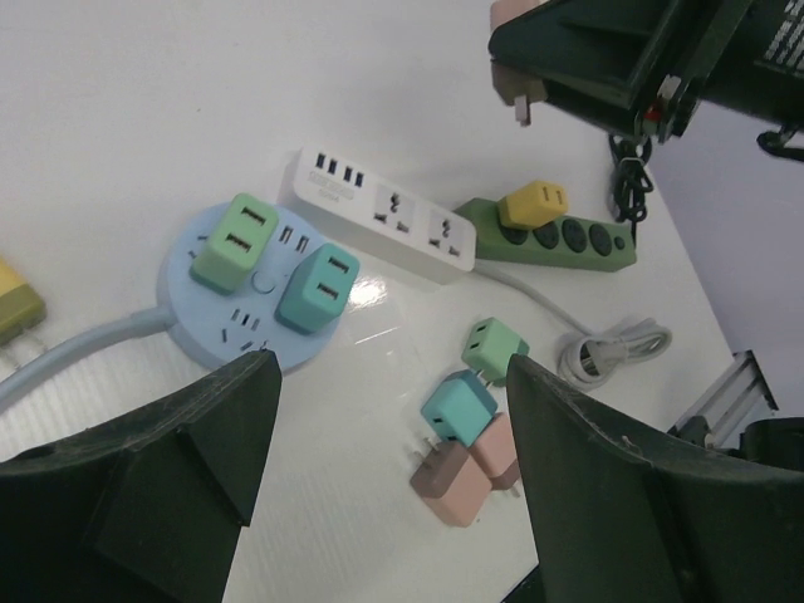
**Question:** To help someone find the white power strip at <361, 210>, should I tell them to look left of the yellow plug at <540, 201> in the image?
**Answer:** yes

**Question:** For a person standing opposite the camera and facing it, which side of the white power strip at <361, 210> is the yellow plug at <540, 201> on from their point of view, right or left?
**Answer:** left

